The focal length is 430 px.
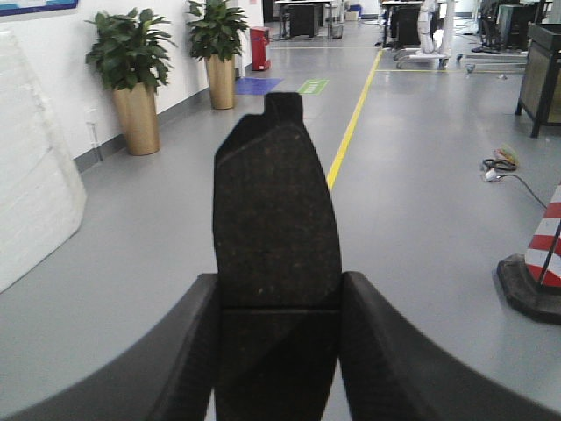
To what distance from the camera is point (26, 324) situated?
165.7 cm

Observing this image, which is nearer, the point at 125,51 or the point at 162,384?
the point at 162,384

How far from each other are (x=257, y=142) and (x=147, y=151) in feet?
11.05

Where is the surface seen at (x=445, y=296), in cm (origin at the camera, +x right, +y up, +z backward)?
(65.9, -39.6, -171.8)

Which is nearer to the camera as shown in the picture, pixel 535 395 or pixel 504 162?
pixel 535 395

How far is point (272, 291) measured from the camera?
0.12 meters

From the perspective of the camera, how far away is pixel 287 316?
12.2 cm

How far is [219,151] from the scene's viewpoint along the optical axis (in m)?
0.13

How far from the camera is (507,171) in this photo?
276.3 cm

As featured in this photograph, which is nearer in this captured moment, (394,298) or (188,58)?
(394,298)

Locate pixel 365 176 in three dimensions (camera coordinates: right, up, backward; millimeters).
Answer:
(553, 129, -2768)

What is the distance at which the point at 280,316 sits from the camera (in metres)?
0.12

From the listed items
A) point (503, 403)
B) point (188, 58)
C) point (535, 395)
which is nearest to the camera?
point (503, 403)

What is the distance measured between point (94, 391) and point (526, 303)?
1.82 m

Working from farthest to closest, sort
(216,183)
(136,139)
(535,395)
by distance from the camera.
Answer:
(136,139)
(535,395)
(216,183)

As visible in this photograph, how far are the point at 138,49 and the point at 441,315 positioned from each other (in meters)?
2.48

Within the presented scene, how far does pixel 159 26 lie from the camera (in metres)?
3.77

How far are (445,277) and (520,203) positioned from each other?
0.89m

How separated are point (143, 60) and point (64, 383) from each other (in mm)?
2230

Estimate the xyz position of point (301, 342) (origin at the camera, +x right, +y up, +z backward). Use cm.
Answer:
(0.7, -4.2, -12.5)

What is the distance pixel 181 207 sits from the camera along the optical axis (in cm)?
246.9

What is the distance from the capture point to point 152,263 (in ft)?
6.48

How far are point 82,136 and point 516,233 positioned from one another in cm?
271.7
